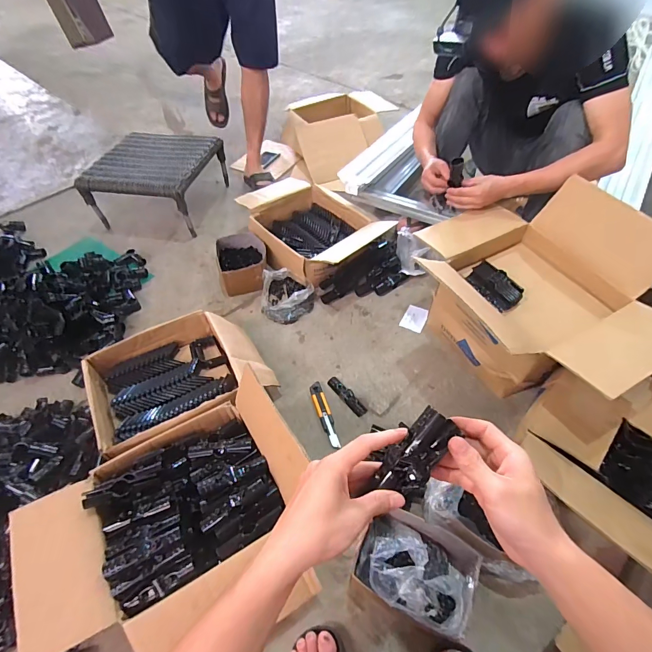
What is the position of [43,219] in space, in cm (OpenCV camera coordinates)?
(-110.6, -41.0, 149.2)

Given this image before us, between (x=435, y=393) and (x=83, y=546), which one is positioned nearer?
(x=83, y=546)

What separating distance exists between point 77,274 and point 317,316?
0.783 m

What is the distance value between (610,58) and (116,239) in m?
1.579

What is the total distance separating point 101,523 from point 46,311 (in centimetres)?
68.4

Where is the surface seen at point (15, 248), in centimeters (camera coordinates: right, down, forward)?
(-108.7, -26.6, 132.9)

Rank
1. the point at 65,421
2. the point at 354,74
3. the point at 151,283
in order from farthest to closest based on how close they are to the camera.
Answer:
the point at 354,74 > the point at 151,283 > the point at 65,421

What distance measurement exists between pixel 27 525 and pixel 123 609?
0.232 meters

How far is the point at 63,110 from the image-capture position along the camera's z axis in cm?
224.9

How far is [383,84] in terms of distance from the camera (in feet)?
7.497

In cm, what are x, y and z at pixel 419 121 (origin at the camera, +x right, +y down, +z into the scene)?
(28.8, -62.1, 119.7)

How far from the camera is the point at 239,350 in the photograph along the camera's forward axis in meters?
0.945

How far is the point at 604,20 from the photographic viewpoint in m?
0.820

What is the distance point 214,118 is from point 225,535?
1.826 m

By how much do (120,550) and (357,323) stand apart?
79.6 centimetres

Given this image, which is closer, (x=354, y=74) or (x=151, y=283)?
(x=151, y=283)

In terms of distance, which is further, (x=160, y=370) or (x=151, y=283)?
(x=151, y=283)

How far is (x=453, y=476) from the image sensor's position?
0.401m

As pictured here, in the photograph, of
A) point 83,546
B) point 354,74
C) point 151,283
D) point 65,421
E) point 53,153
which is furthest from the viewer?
point 354,74

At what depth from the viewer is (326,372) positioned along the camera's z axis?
1.033m

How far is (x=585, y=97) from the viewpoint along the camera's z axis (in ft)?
3.040

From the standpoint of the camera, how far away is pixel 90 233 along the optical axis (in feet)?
4.838

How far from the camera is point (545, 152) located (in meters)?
1.037
